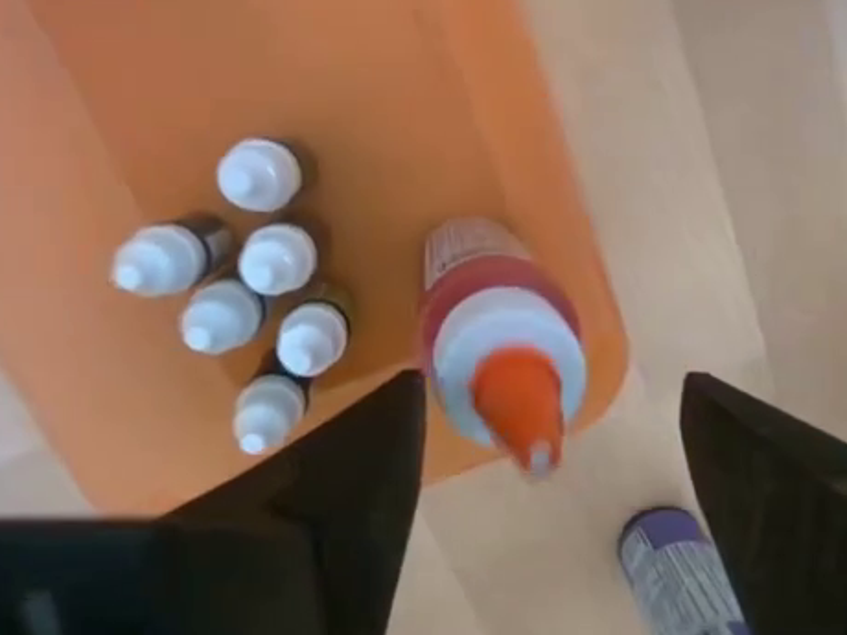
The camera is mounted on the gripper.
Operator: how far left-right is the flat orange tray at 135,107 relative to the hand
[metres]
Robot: 0.118 m to the left
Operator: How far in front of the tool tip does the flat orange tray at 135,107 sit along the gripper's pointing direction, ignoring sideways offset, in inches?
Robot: Approximately 3.3 in
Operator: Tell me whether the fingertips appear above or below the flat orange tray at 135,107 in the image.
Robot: Below
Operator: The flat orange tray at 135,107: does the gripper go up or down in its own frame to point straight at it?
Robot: Up
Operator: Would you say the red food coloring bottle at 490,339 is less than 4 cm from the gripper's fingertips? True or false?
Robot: True
